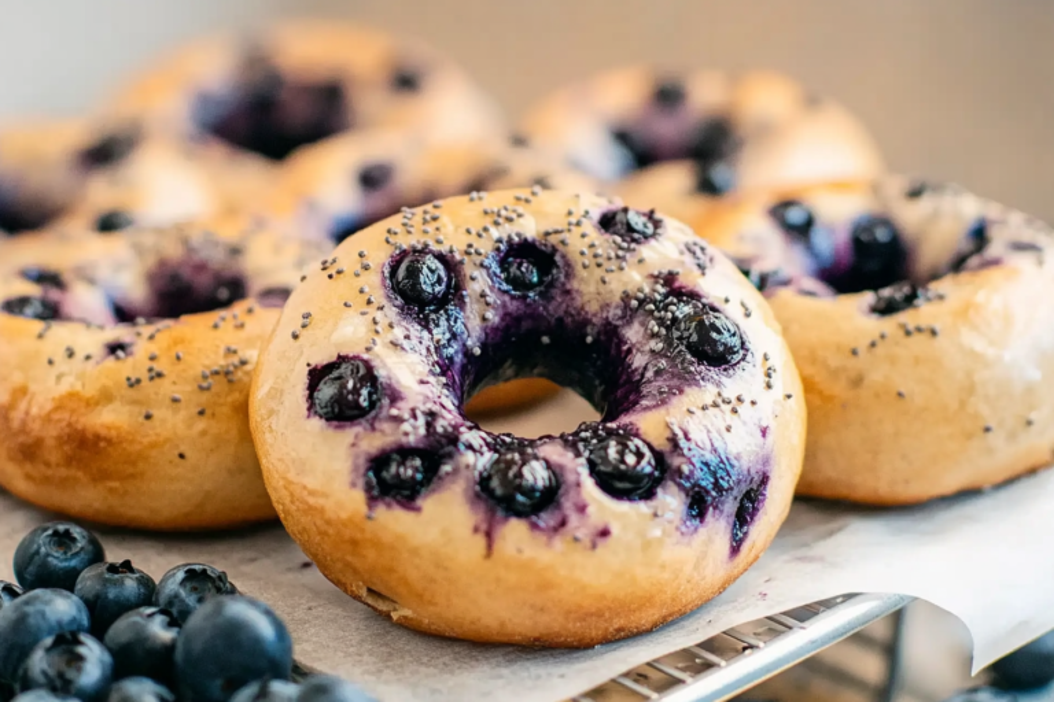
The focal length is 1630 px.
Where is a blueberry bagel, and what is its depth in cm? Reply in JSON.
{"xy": [513, 492], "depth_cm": 26.6}
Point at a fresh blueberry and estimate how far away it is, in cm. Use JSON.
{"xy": [55, 555], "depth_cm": 28.9}
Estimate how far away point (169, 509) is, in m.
0.320
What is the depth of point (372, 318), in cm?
28.6
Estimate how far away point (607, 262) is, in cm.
30.3
